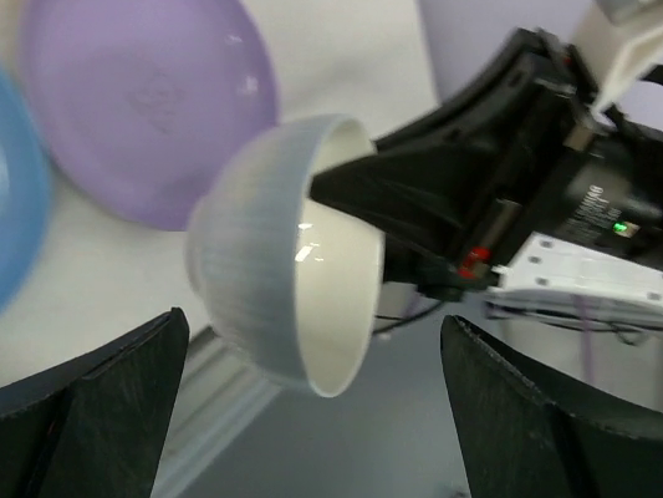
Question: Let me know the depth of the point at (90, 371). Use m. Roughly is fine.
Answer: The depth is 0.10 m.

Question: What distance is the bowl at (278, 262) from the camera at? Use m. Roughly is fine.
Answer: Around 0.16 m.

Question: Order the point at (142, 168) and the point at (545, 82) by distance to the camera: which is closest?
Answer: That's the point at (545, 82).

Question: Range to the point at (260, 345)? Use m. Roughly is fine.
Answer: About 0.17 m.

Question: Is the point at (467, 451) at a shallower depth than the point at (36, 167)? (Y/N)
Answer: Y

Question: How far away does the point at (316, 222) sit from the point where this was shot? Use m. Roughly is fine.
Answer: About 0.25 m.

